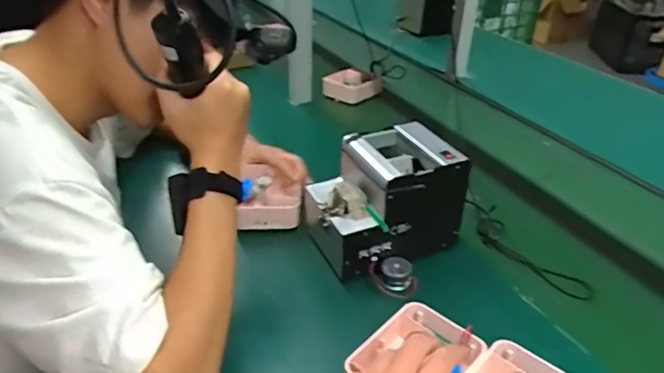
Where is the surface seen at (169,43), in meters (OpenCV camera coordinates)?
(-0.150, -0.132, 0.463)

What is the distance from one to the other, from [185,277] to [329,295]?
1.001 ft

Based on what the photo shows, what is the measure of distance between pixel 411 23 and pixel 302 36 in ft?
2.268

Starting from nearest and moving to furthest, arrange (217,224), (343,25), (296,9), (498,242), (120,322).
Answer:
1. (120,322)
2. (217,224)
3. (498,242)
4. (296,9)
5. (343,25)

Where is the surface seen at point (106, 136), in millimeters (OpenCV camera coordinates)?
(-309, -69, 690)

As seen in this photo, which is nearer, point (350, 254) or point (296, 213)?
point (350, 254)

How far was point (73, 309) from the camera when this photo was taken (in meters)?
0.435

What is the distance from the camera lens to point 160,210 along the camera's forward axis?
80.3cm

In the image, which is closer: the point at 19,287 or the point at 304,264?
the point at 19,287

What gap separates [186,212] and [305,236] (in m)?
0.228

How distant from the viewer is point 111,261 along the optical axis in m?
0.445

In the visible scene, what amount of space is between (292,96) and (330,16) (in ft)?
1.321

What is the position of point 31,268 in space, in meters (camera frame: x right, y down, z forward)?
(-0.257, 0.070, 0.431)

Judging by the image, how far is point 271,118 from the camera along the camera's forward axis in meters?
1.103

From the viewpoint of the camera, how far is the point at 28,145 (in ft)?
1.530

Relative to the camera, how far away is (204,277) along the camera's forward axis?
48.4 cm

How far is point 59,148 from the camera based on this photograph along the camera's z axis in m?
0.494

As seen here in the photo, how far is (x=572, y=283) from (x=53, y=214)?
61.4 cm

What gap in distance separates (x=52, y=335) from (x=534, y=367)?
45.9 cm

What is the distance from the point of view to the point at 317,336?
2.540 feet

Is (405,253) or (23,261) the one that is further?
(405,253)

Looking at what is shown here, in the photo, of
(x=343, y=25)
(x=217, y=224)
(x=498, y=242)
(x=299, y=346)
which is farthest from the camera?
(x=343, y=25)

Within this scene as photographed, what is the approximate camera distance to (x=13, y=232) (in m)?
0.430
